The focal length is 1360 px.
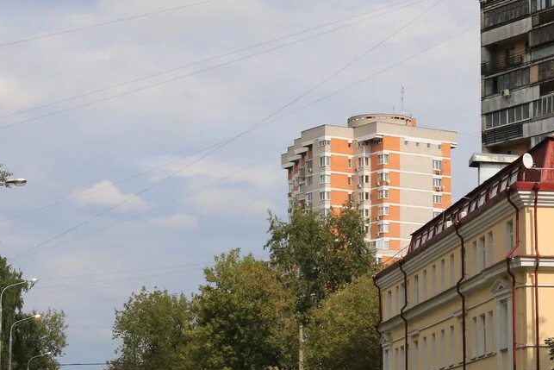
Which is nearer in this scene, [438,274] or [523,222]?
[523,222]

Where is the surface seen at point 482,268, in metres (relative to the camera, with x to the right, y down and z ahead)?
(8.32, 3.38, 54.90)

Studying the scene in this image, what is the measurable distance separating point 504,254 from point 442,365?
36.7 ft

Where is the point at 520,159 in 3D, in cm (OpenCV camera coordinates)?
(924, -95, 5149)

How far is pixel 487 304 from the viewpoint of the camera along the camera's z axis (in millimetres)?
54246

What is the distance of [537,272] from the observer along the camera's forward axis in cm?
5027

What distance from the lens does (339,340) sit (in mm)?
78216

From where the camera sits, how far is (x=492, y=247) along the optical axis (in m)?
54.0

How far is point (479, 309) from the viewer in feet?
182

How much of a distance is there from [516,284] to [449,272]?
10.7m

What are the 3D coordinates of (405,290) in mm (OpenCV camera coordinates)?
(6605, 5407, 69946)

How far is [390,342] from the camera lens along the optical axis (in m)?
73.4

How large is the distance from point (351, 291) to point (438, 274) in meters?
16.8

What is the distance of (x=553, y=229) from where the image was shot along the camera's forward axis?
50.4 metres

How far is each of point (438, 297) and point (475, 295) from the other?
18.6 feet

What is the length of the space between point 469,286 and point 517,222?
6235mm

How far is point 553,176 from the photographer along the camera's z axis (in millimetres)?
50923

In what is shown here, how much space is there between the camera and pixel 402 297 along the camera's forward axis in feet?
232

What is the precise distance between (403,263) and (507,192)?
18755mm
